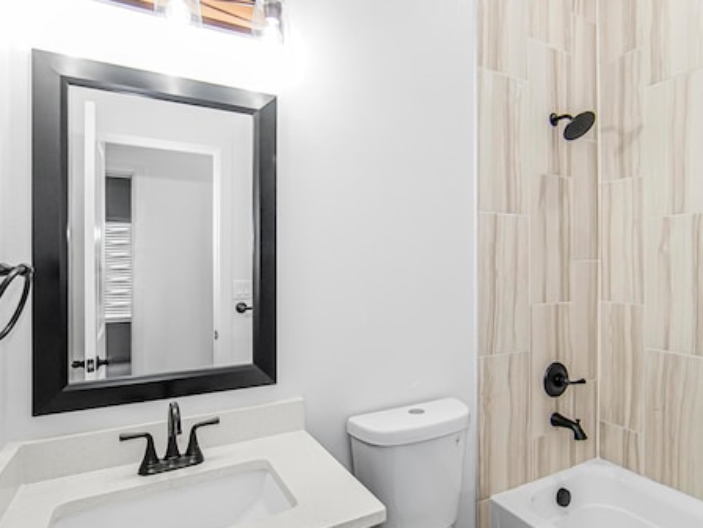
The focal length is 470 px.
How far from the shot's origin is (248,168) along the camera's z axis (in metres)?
1.37

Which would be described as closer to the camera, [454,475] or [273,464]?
[273,464]

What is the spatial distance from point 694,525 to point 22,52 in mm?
2420

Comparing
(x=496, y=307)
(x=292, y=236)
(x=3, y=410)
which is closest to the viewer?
(x=3, y=410)

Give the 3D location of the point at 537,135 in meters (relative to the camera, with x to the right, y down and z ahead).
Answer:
(0.75, -0.51, 1.78)

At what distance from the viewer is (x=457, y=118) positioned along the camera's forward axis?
65.2 inches

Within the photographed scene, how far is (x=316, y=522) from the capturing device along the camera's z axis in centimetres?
92

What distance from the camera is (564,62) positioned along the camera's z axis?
72.9 inches

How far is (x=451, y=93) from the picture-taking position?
1.64m

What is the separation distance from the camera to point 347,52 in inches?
58.1

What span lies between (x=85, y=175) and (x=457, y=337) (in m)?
1.22

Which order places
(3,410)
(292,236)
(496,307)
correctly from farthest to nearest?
(496,307), (292,236), (3,410)

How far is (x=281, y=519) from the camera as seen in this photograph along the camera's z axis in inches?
37.1

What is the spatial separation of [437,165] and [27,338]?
4.09 feet

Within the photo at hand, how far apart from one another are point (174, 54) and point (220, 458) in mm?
1058

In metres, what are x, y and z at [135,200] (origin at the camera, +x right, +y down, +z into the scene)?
(-0.55, -0.16, 1.28)

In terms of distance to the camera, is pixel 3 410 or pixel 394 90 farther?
pixel 394 90

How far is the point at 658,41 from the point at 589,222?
28.9 inches

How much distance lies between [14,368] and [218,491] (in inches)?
21.2

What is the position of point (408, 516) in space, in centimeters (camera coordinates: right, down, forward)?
(18, 76, 140)

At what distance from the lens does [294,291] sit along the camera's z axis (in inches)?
56.0

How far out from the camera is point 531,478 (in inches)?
70.4

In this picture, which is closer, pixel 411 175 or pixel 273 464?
pixel 273 464
